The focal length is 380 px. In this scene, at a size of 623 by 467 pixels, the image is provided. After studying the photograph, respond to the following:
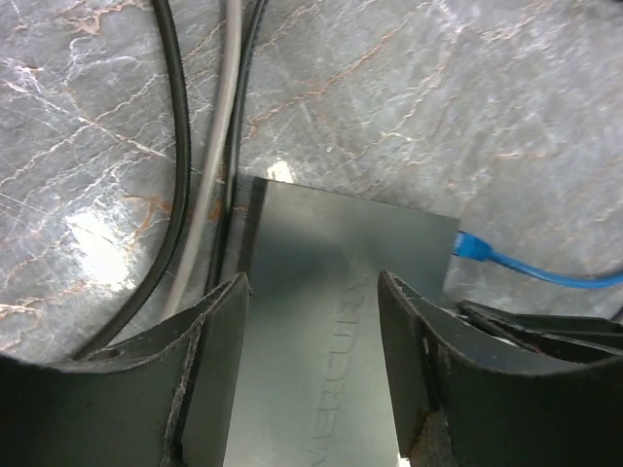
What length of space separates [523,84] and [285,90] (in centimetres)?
14.1

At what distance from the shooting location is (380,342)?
0.599ft

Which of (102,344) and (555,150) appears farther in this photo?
(555,150)

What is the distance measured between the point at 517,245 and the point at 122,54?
233 millimetres

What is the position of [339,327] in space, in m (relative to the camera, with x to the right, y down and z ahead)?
(0.010, 0.042, 0.173)

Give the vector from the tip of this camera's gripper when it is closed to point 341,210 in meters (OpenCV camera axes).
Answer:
(0.012, -0.029, 0.012)

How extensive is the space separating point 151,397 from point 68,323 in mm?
119

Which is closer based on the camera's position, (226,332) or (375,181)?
(226,332)

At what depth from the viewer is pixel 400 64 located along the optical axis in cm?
18.6

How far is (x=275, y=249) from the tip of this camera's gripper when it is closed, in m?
0.020

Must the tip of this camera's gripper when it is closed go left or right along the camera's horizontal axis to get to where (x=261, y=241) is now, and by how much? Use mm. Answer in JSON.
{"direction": "left", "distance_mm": 20}

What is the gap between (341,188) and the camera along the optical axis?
0.614 feet

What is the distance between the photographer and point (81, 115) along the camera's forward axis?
0.143 meters

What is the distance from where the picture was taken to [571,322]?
8.06 inches

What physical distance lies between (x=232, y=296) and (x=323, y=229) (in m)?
0.054

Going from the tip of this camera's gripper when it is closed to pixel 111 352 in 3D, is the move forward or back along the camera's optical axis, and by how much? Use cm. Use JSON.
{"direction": "back", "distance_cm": 7.4}

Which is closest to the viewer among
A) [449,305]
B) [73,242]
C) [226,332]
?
[226,332]

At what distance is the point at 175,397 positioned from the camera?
74 mm

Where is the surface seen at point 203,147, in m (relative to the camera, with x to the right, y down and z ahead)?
(-0.048, -0.037, 0.161)

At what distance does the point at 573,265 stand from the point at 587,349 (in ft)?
0.401

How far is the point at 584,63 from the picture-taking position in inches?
9.01

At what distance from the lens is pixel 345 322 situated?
17.3 cm

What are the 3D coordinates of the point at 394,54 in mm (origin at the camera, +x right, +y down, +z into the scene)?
(38, -87, 184)

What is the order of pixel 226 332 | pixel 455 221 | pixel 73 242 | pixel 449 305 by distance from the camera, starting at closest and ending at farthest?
pixel 226 332
pixel 73 242
pixel 455 221
pixel 449 305

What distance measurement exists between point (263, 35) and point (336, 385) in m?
0.160

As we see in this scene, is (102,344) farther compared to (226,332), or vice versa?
(102,344)

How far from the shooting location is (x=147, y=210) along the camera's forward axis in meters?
0.158
